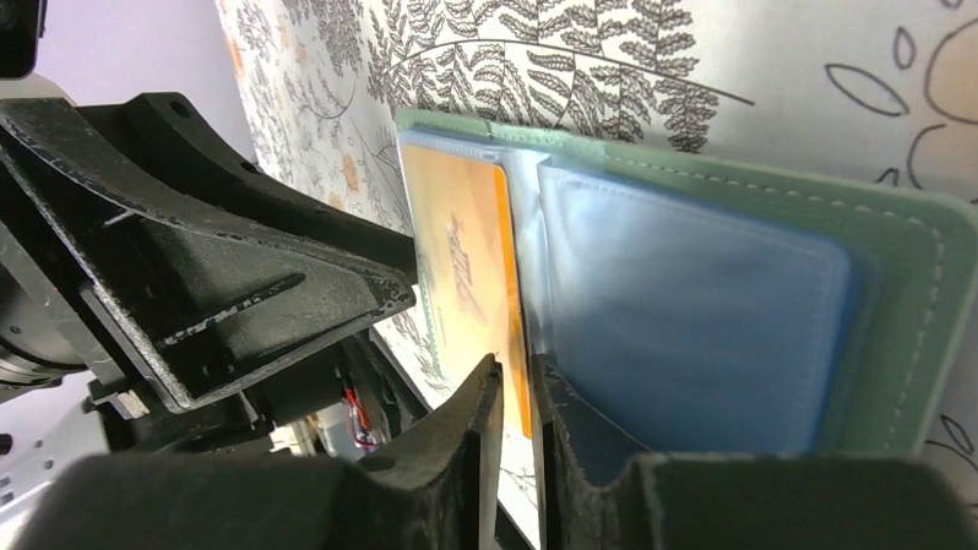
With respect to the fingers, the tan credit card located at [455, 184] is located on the left.
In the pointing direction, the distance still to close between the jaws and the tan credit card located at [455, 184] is 4.0 centimetres.
